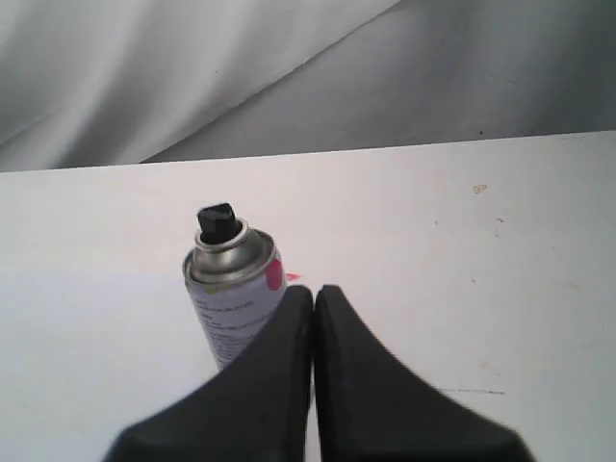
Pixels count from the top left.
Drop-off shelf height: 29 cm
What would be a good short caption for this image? Metal can on a white surface
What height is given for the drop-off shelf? The drop-off shelf height is given as 29 cm.
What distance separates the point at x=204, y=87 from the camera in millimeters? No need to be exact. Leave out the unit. 972
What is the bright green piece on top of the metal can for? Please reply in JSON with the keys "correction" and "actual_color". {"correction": "The piece on top of the can is not green, and its purpose can't be confirmed from the photo alone.", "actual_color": "black"}
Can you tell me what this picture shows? A silver can with a black top sits tilted in view on a pale surface, with a grey backdrop behind it and a dark, blurry gripper in the foreground.
